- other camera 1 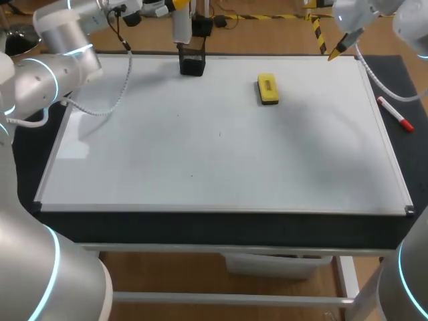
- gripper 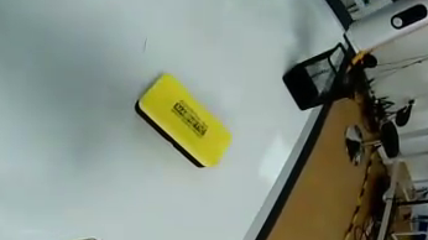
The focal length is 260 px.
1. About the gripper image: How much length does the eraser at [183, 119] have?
about 11.3 centimeters
